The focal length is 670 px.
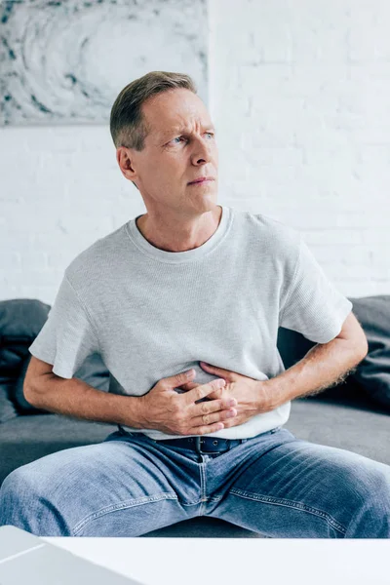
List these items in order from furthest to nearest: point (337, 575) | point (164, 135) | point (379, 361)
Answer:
point (379, 361), point (164, 135), point (337, 575)

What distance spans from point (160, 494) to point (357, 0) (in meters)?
1.99

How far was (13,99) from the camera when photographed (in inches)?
102

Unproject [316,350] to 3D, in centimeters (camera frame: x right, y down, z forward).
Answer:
(27, 13, 149)

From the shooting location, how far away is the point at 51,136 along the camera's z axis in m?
2.60

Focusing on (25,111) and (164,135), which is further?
(25,111)

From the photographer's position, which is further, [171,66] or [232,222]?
[171,66]

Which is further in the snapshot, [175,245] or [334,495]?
[175,245]

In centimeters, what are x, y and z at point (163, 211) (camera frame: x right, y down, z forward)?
(-7, -18, 150)

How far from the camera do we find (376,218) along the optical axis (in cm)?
255

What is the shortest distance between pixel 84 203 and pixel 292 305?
1368mm

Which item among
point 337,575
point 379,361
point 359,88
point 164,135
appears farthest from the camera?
point 359,88

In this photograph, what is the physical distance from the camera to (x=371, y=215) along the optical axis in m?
2.55

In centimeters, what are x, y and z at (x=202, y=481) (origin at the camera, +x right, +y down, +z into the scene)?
(1, 38, 135)

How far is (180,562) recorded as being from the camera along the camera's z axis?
0.79 meters

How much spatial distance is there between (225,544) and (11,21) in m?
2.31

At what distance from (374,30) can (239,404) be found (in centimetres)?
173

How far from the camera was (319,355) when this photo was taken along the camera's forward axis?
1.48 metres

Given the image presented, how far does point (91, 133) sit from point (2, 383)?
1.04m

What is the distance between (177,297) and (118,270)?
5.9 inches

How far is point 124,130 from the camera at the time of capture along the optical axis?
153 centimetres

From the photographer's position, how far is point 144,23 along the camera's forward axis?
8.27ft

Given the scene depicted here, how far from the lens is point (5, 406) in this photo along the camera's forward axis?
80.8 inches
